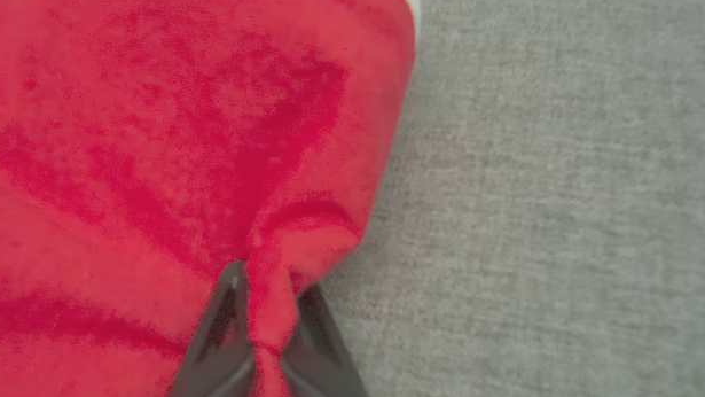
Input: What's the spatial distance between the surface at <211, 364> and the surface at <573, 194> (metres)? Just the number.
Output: 0.069
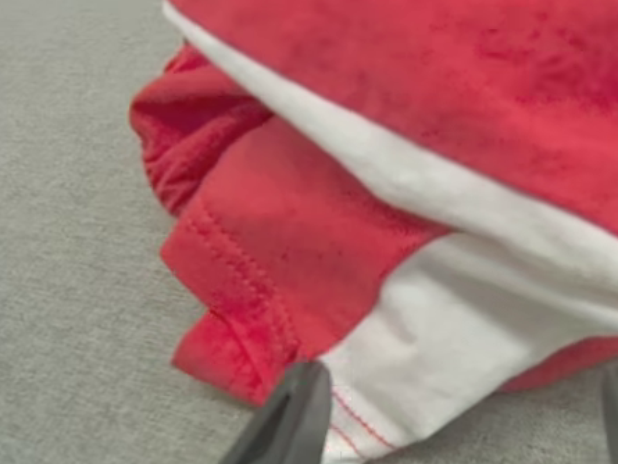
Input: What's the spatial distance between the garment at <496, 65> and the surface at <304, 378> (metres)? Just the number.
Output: 0.058
